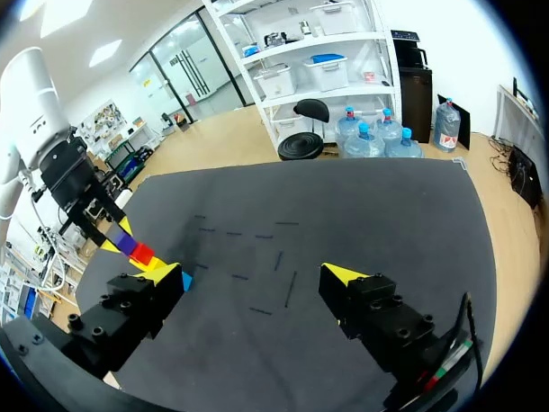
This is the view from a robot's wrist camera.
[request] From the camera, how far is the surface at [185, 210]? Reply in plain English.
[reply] Along the camera's viewing axis, the surface at [185, 210] is 18.6 in out.
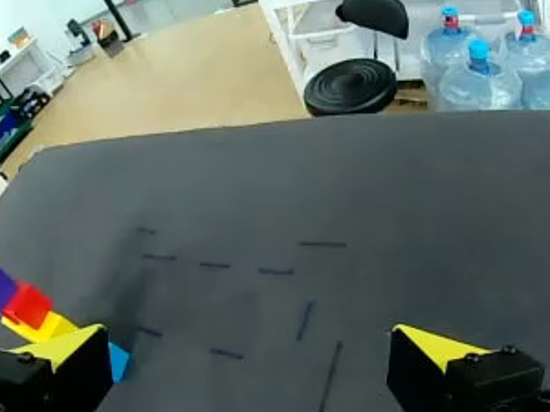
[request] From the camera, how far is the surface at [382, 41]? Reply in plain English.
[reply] Along the camera's viewing axis, the surface at [382, 41] is 50.9 in out.
